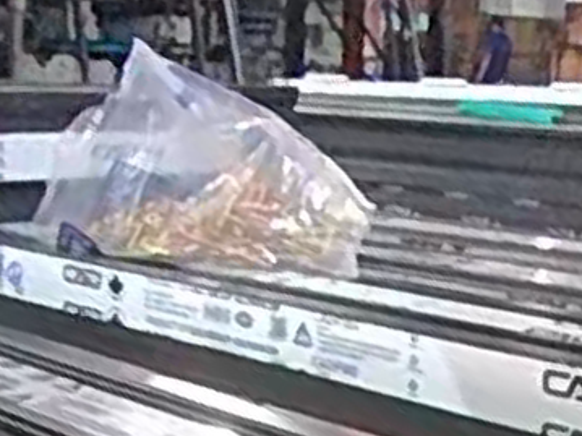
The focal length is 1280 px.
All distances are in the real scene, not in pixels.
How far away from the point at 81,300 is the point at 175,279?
2.95 inches

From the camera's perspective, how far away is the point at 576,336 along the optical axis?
55.0 centimetres

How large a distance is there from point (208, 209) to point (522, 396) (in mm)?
278

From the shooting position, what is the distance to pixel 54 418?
44.6cm

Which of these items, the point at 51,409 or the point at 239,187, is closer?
the point at 51,409

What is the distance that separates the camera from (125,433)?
42.1cm

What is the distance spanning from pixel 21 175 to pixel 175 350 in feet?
0.97

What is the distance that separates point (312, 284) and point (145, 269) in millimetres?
106

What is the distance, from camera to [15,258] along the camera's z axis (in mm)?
803

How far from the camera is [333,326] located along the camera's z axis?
1.950 feet

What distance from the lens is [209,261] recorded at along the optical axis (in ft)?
2.35

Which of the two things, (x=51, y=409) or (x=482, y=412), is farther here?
(x=482, y=412)

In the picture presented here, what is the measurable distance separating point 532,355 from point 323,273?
0.652 feet

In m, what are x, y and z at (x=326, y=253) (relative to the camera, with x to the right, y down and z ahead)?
(0.020, 0.020, 0.725)

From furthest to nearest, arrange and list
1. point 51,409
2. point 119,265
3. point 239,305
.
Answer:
point 119,265 → point 239,305 → point 51,409

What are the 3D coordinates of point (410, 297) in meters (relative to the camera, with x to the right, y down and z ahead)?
(0.060, 0.039, 0.633)

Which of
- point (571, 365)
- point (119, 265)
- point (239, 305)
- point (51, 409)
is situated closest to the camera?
point (51, 409)

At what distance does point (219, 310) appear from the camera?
652 mm

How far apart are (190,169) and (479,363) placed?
273 mm

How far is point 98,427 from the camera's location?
1.420ft

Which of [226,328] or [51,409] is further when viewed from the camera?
[226,328]

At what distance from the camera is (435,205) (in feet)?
3.81

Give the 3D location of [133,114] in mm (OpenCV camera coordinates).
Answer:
(-90, -60, 738)
